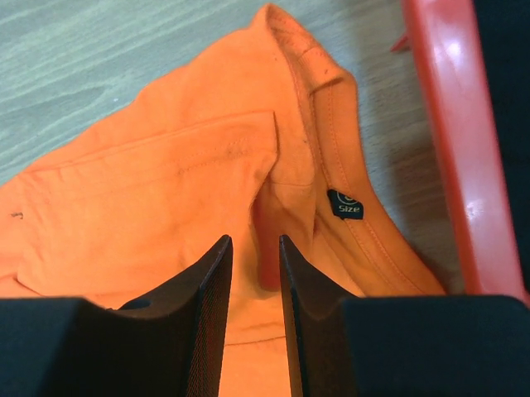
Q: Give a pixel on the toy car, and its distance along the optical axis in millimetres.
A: This image doesn't seem to have a toy car in it.
Q: Where in the image can you see an orange cloth?
A: column 166, row 190
Q: Give the pixel coordinates of the size label.
A: column 344, row 204
